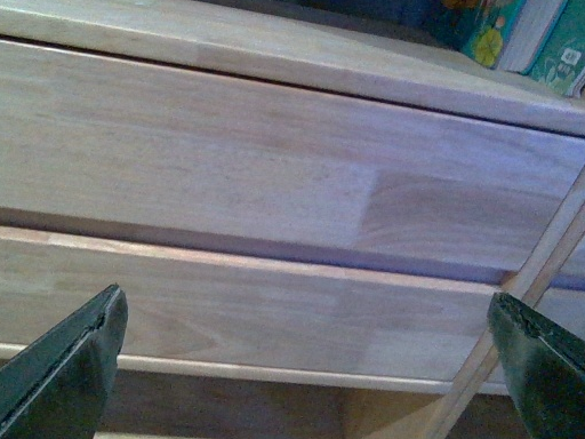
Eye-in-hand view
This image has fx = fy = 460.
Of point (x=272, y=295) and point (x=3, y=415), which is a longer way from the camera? point (x=272, y=295)
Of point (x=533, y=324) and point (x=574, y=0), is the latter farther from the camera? Yes
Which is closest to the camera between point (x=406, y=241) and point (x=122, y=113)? point (x=122, y=113)
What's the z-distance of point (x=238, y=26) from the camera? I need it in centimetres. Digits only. 36.3
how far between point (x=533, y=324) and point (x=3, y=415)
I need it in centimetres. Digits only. 9.2
